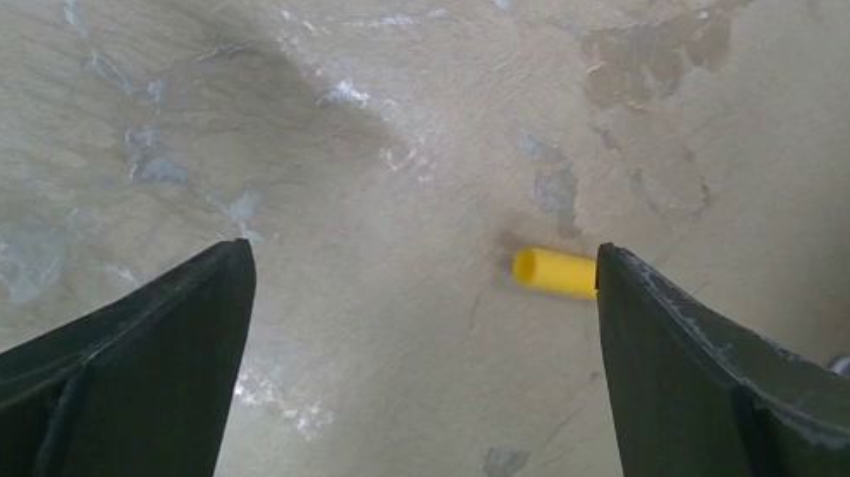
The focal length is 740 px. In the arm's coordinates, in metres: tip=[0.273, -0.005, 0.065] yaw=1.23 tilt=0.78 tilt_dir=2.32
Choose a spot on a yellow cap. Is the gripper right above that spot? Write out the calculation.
Yellow cap: pixel (548, 271)
Where the gripper would land: (343, 199)
Gap right in the picture ~ 0.056 m
Gap up in the picture ~ -0.024 m
Picture right, in the arm's axes = (cos(yaw), sin(yaw)) = (cos(1.23), sin(1.23)) = (0.334, 0.942)
Picture up, in the arm's axes = (-sin(yaw), cos(yaw)) = (-0.942, 0.334)
Move = gap right * picture right + gap up * picture up = 0.056 * (0.334, 0.942) + (-0.024) * (-0.942, 0.334) = (0.041, 0.045) m
New position = tip + move = (0.273, -0.005) + (0.041, 0.045) = (0.314, 0.040) m
Distance to move = sqrt(0.041**2 + 0.045**2) = 0.061 m
Lined up (within 0.02 m)? 0.061 >= 0.02, so no
